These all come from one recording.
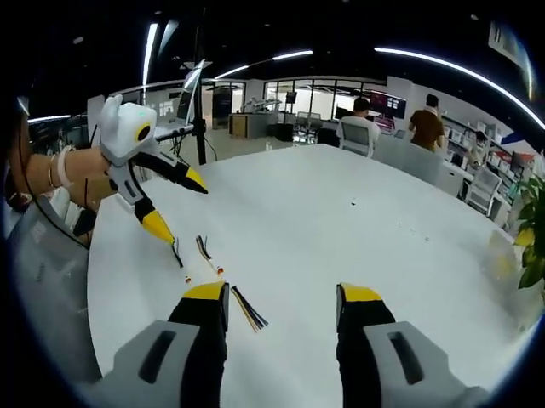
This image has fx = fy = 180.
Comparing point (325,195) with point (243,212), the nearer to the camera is point (243,212).
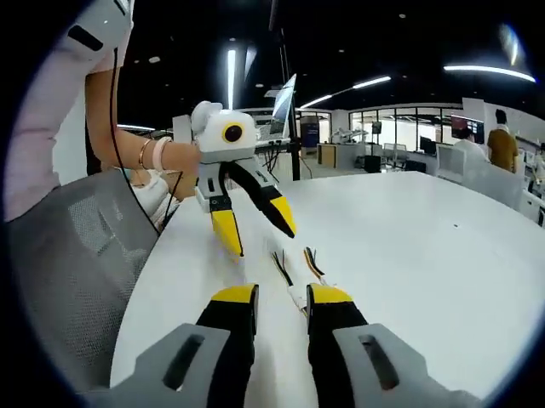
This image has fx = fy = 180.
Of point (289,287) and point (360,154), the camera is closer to point (289,287).
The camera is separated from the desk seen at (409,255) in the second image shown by twenty centimetres.
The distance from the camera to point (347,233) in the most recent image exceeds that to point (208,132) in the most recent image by nine centimetres.
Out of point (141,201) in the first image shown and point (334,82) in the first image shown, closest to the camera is point (141,201) in the first image shown.
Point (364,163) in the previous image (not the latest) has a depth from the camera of seventy-seven centimetres.
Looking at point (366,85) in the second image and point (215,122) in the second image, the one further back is point (366,85) in the second image.
